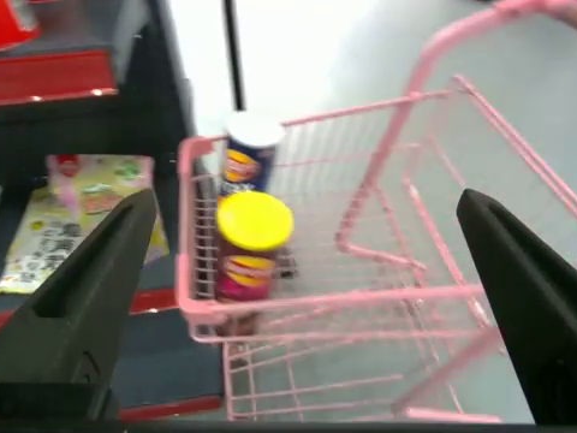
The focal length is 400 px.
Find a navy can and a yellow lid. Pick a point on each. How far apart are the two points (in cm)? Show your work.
Navy can: pixel (255, 131), depth: about 47.6 cm
Yellow lid: pixel (255, 218), depth: about 35.7 cm
Offset across the image: about 10.5 cm
Depth offset = 47.6 - 35.7 = 11.9 cm
Total distance = sqrt(offset across the image^2 + depth offset^2) = sqrt(10.5^2 + 11.9^2) = 15.9 cm
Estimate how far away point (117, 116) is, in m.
0.751
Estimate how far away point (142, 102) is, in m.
0.740
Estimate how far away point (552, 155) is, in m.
1.853
